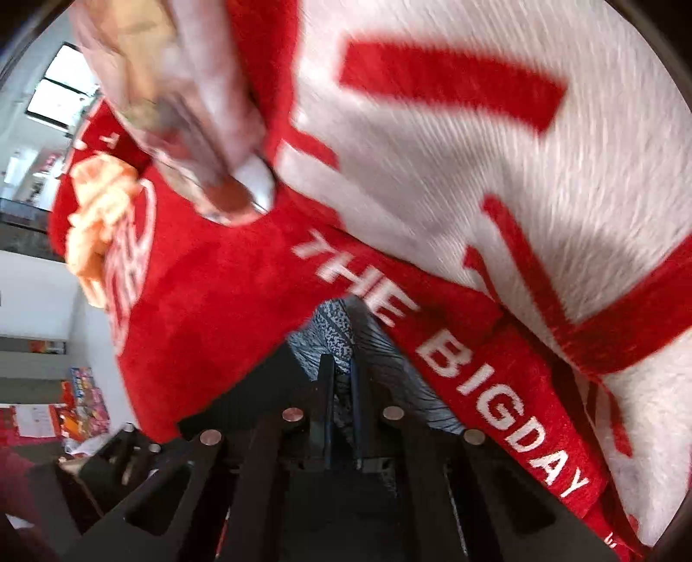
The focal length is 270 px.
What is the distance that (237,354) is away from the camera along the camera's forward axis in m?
0.203

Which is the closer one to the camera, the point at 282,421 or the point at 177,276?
the point at 282,421

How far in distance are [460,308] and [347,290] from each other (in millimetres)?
72

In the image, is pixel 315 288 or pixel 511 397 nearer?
pixel 511 397

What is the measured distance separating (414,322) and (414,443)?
96 millimetres

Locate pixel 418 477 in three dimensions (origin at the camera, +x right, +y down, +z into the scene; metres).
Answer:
(0.019, 0.044, 0.052)

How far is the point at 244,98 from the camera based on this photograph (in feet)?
0.438

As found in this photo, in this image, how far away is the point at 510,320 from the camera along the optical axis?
0.135 meters

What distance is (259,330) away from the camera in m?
0.198

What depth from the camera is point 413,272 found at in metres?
0.158

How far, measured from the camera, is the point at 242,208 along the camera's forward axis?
20.7 centimetres

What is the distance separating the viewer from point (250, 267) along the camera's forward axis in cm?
21.0

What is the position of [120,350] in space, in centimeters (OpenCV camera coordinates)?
(-32.0, 8.1, 28.7)

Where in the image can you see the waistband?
[334,332]

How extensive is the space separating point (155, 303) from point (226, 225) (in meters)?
0.144

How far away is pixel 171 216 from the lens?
0.273 meters

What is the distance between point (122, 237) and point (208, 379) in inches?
13.35

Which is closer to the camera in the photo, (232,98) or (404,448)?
(404,448)
